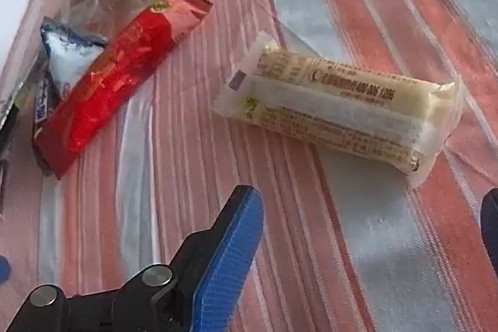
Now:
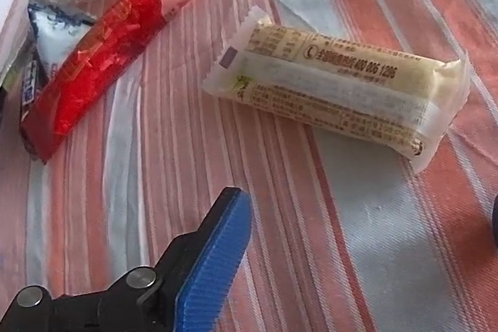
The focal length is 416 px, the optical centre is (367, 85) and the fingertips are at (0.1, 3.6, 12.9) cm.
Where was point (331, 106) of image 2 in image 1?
[334, 126]
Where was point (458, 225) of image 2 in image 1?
[453, 236]
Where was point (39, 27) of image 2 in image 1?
[51, 48]
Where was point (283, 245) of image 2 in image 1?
[290, 256]
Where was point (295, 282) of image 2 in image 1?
[302, 290]
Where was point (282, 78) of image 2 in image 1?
[289, 100]
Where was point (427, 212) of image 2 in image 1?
[425, 224]
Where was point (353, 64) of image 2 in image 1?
[354, 87]
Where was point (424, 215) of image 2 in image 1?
[422, 227]
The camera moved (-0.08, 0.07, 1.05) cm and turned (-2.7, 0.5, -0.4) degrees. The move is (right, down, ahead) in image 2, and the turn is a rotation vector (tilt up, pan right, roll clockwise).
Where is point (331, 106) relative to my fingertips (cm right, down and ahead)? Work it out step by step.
Match in image 1: (334, 126)
Lens distortion: small
Without the rotation = (334, 126) rotated by (2.7, -0.5, 0.4) degrees = (330, 106)
Disparity in x = 330 - 331 = -1 px, too small to triangulate
Depth by eye: about 13.7 cm
Right of the camera = (x - centre x) * depth / focal length = (331 - 367) * 13.7 / 416 = -1.2 cm
Down from the camera = (y - centre y) * depth / focal length = (106 - 85) * 13.7 / 416 = 0.7 cm
Offset = (right, down, depth) - fingertips = (-1.2, 0.7, 13.7) - (0.1, 3.6, 12.9) = (-1.3, -2.9, 0.8) cm
Between the fingers? no
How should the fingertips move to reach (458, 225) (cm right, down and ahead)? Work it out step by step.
Match in image 1: (453, 236)
Lens distortion: too large to triangulate
Depth by eye: about 11.9 cm
Right of the camera: about 2.8 cm
Down from the camera: about 4.2 cm
Offset = (right, down, depth) - fingertips = (2.8, 4.2, 11.9) - (0.1, 3.6, 12.9) = (2.7, 0.6, -1.0) cm
Between the fingers? maybe
